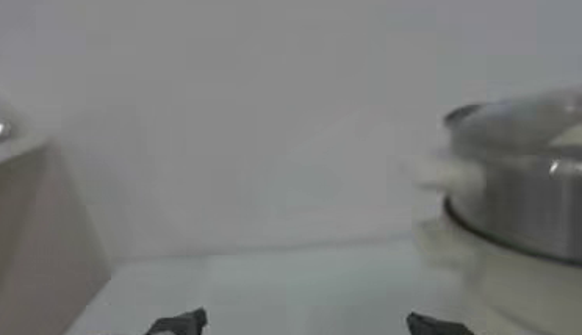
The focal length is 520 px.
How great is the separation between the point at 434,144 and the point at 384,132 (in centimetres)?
7.2

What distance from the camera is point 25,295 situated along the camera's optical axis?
0.826 m

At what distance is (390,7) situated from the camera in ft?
2.310

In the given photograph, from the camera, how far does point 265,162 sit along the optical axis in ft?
2.465

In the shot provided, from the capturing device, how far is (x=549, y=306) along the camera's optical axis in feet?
1.049

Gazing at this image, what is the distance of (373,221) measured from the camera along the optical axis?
750mm

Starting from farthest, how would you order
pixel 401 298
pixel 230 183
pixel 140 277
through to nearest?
pixel 230 183 → pixel 140 277 → pixel 401 298

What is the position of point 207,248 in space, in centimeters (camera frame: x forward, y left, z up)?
(77.5, 12.7, -12.2)

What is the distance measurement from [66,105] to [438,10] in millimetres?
543

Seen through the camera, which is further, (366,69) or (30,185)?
(30,185)

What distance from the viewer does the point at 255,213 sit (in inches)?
30.14

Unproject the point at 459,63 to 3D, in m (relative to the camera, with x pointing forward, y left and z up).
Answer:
(0.710, -0.228, 0.140)

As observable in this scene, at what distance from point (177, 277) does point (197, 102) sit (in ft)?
0.814

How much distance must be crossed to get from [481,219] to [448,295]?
0.243 meters

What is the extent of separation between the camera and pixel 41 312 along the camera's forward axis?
0.829 metres

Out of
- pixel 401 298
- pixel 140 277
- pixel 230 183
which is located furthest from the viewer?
pixel 230 183

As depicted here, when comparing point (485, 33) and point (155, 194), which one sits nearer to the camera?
point (485, 33)

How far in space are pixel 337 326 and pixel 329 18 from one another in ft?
1.343

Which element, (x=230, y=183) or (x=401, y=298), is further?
(x=230, y=183)

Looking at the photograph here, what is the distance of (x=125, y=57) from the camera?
741 mm

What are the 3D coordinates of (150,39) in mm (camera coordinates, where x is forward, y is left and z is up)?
(734, 197, 178)

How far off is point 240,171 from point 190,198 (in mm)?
87

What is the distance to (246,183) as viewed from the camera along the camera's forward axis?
2.491 feet
